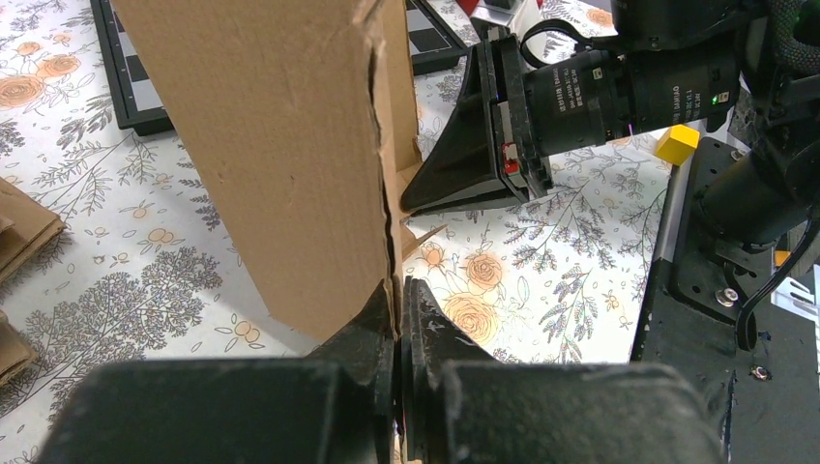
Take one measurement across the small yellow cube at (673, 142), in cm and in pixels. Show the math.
True size ≈ 3.0 cm
Edges: (661, 137), (693, 151)
Apparent size = √((693 - 661)² + (151 - 137)²) = 35 px
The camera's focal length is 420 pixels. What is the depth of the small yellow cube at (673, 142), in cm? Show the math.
Distance from the camera = focal length × true size / apparent size = 420 × 3.0 / 35 = 36.0 cm
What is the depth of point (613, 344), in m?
0.285
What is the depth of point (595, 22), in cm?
52.1
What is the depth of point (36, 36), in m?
0.379
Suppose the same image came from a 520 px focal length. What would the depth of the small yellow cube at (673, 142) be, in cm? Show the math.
Distance from the camera = focal length × true size / apparent size = 520 × 3.0 / 35 = 44.6 cm
